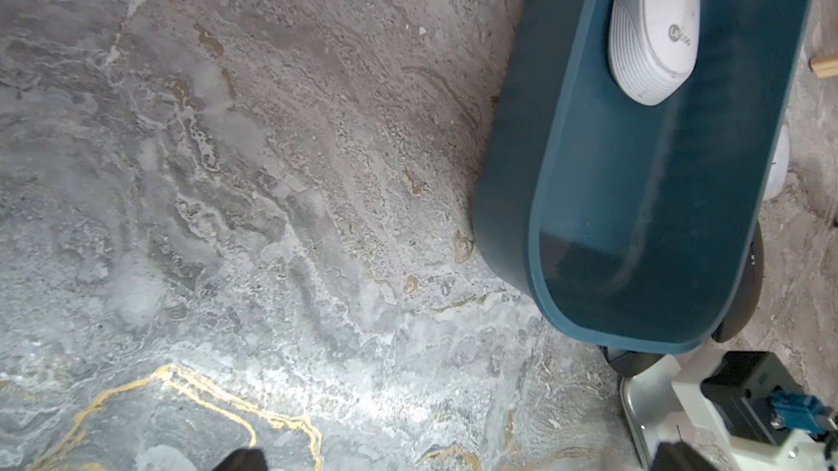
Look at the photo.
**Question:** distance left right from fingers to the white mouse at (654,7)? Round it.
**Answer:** 10 centimeters right, roughly.

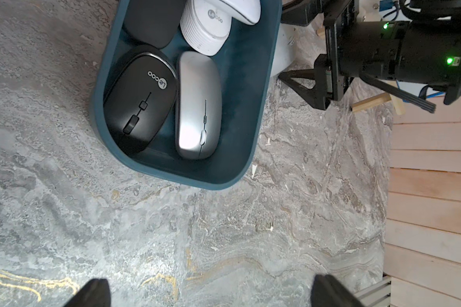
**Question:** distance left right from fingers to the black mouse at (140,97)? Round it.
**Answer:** 6 centimeters left, roughly.

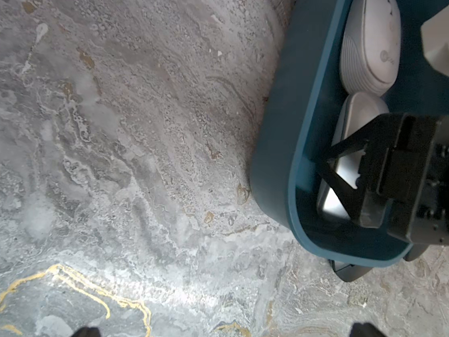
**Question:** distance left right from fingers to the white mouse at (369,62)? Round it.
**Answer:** 12 centimeters right, roughly.

